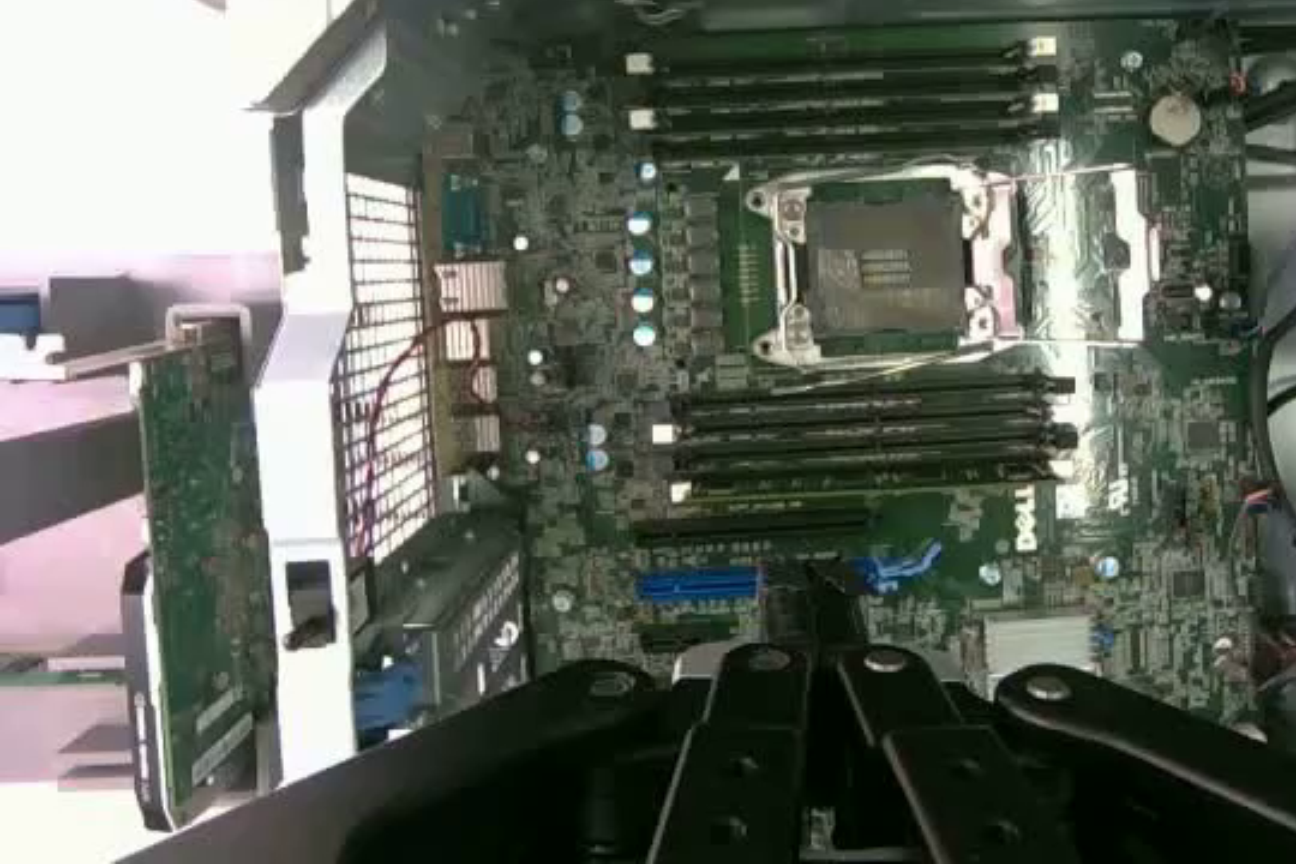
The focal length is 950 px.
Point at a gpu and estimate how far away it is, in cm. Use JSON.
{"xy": [202, 555], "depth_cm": 31.3}
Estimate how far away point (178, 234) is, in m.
0.37
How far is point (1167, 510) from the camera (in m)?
0.37
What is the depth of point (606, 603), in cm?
36.1
